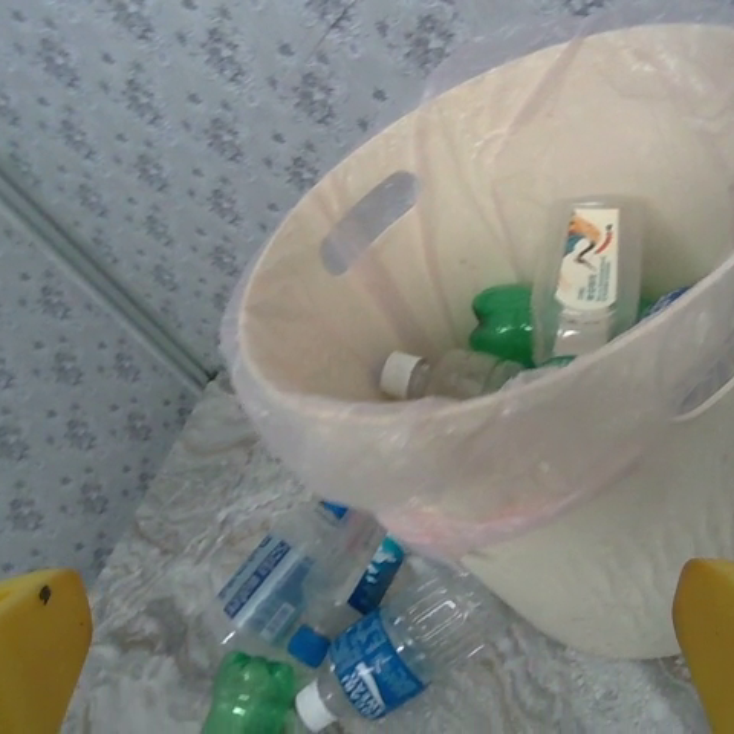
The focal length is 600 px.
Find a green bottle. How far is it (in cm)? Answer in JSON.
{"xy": [253, 687], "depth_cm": 44.7}
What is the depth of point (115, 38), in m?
0.536
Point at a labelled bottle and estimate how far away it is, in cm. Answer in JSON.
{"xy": [401, 649], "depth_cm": 40.7}
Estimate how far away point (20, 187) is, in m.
0.727
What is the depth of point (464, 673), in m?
0.432
